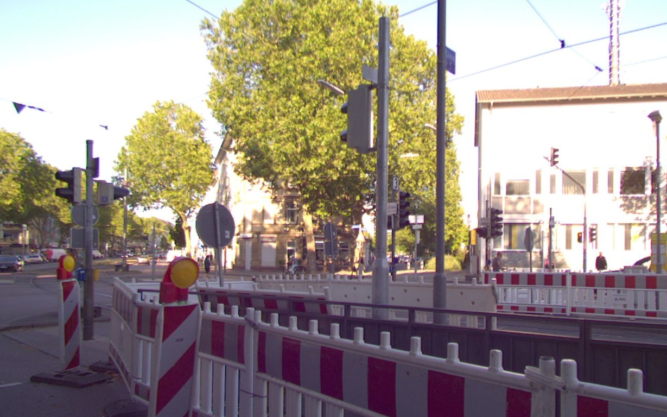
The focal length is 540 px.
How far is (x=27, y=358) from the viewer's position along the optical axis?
25.9 ft

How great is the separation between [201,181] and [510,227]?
34.2 m

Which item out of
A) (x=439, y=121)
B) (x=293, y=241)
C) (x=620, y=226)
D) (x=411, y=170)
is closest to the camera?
(x=439, y=121)

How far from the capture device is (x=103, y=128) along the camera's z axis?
18.1 m

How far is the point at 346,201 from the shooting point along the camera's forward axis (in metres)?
49.2

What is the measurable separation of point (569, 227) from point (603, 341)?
1171 inches

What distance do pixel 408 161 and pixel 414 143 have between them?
3289 millimetres

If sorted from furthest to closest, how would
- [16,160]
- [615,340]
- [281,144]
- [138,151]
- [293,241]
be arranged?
[16,160]
[138,151]
[293,241]
[281,144]
[615,340]

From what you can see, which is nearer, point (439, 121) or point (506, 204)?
point (439, 121)

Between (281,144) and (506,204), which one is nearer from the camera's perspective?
(506,204)

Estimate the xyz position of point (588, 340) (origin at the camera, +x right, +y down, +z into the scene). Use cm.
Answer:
(467, 234, 956)

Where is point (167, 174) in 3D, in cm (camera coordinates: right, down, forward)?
(-1782, -350, 6001)

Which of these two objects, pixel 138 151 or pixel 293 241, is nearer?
pixel 293 241

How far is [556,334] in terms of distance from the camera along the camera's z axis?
1075 cm

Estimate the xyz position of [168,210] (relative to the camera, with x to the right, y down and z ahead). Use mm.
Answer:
(-19475, 304, 65485)

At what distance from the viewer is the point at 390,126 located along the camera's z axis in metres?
5.04

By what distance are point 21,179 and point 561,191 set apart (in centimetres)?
6556

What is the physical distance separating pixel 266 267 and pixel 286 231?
13.1ft

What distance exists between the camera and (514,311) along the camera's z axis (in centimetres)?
385

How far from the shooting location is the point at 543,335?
10.1 m

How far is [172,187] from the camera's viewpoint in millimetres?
61104

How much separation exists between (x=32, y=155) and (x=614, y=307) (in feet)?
252

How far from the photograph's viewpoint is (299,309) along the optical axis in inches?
211
